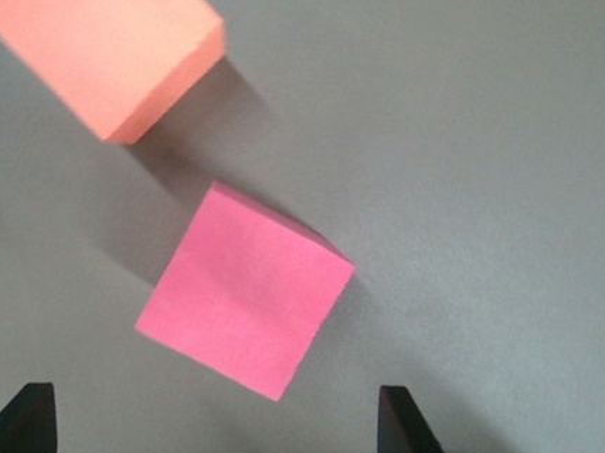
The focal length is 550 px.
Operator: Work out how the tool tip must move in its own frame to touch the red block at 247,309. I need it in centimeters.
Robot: 0.9 centimetres right; 2.2 centimetres up; 3.9 centimetres forward
